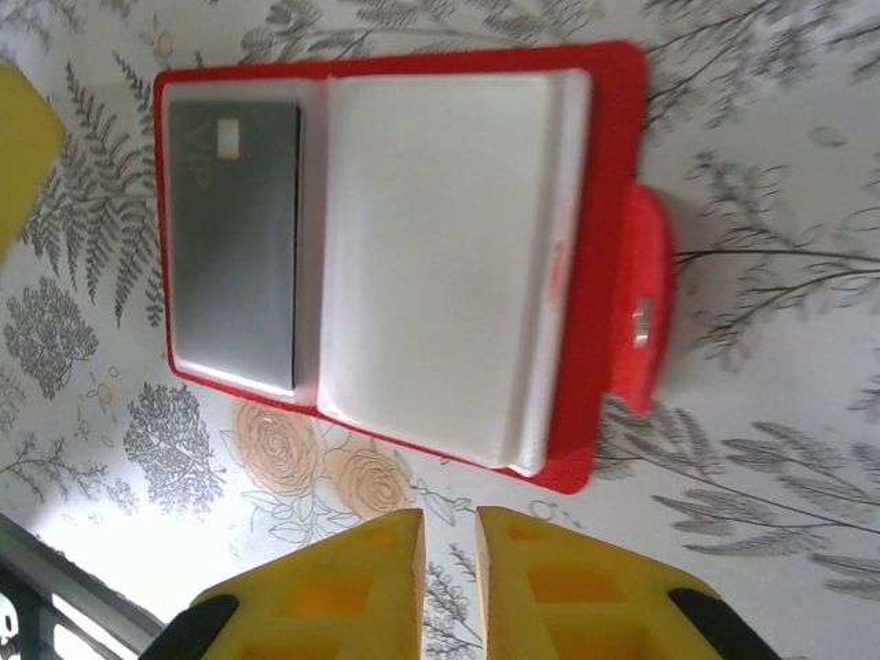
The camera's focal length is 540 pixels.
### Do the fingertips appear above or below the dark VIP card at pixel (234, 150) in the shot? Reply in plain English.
The fingertips appear below the dark VIP card at pixel (234, 150) in the shot.

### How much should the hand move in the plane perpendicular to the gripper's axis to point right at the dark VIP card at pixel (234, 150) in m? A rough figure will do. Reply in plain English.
The move is 0.06 m to the left and 0.05 m up.

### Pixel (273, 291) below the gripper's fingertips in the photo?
No.

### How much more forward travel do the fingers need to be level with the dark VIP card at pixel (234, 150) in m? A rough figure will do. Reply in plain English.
About 0.10 m along the axis.

